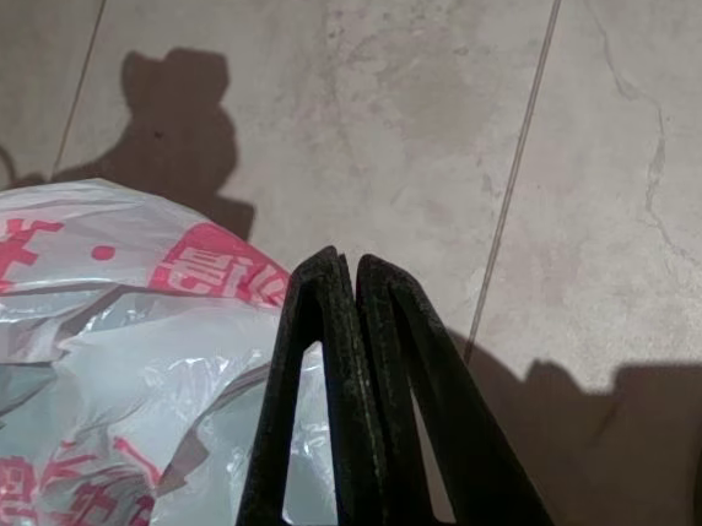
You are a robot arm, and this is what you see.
Prompt: For this image, determine the depth of pixel (626, 145). Round it.
Response: I'd say 41 centimeters.

Prompt: quick q: pixel (566, 145) farther from cam than pixel (74, 58)? Yes or no?
Response: no

Prompt: Camera-to-pixel (395, 95) range? Round it.
Response: Roughly 46 centimeters from the viewpoint.

Prompt: how far is pixel (636, 81) from pixel (566, 145) in real life
Round it.
Response: My estimate is 4 centimeters.

